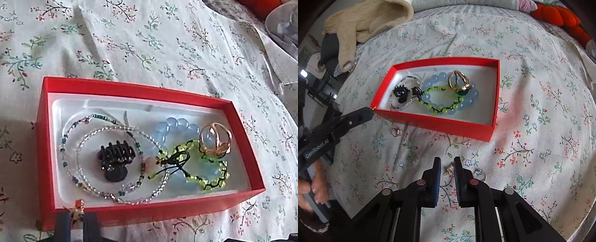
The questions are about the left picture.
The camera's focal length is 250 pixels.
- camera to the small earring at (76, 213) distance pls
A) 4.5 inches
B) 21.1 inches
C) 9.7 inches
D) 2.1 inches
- A
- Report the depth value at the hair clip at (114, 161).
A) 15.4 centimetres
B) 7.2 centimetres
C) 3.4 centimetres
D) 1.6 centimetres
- A
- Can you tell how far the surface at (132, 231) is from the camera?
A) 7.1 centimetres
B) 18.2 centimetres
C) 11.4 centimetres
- B
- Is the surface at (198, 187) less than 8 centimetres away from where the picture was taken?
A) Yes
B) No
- B
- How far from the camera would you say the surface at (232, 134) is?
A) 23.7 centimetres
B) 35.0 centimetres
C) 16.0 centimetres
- A
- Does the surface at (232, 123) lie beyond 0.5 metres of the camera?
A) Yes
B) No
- B
